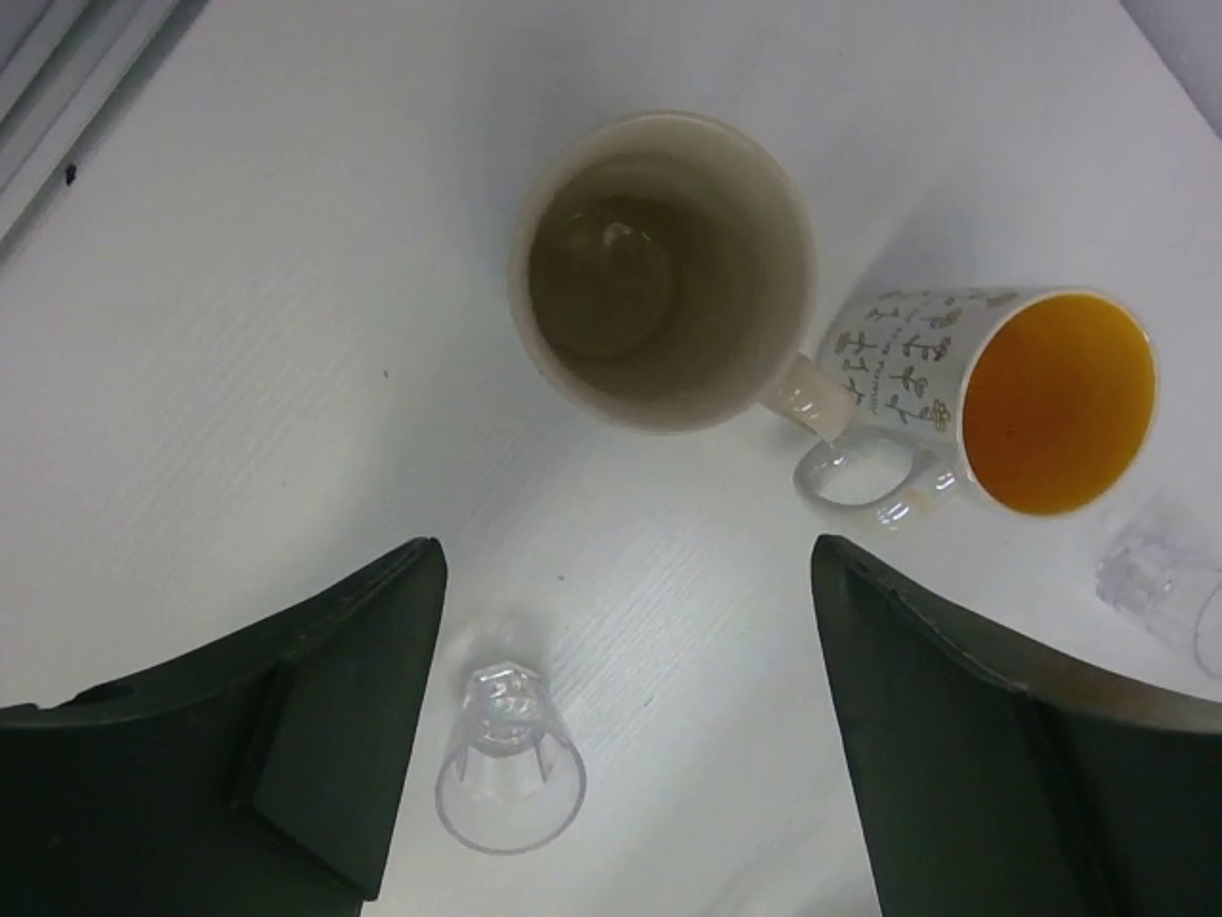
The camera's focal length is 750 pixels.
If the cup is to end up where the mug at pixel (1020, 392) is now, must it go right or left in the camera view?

right

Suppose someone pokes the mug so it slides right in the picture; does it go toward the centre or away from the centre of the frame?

away from the centre

